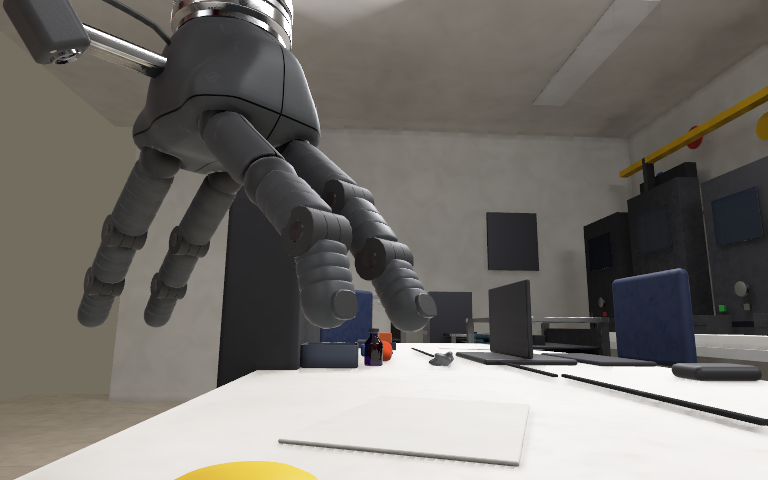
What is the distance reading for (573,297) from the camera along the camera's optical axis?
19.693 feet

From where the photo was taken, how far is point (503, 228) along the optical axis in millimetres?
6058

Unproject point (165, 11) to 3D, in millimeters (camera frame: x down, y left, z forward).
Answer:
(-1908, 1825, 3933)

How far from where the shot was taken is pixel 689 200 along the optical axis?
3.79 meters

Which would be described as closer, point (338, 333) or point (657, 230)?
point (338, 333)

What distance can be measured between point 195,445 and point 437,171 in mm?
5961

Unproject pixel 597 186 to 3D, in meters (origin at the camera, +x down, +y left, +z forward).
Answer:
(-0.715, -2.854, 6.296)

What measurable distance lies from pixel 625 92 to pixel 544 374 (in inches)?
205.18

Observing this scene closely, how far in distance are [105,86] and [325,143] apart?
2.54 meters

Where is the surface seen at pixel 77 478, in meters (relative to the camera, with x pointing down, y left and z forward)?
(0.156, 0.200, 0.307)

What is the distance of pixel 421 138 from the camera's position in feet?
20.55

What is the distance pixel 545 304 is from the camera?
19.566ft

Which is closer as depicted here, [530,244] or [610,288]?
[610,288]

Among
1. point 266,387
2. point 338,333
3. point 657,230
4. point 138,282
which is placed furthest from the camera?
point 138,282

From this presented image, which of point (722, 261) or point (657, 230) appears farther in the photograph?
point (657, 230)

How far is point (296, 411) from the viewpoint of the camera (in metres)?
0.56

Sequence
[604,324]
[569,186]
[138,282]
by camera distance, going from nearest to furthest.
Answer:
[604,324], [138,282], [569,186]

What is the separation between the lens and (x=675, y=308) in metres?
2.00

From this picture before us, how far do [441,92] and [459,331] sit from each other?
2.62m

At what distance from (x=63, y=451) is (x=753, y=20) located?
634.1 cm

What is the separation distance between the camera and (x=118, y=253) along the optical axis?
25.4cm

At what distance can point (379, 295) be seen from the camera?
17.0 centimetres

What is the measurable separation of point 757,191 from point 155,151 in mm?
3783
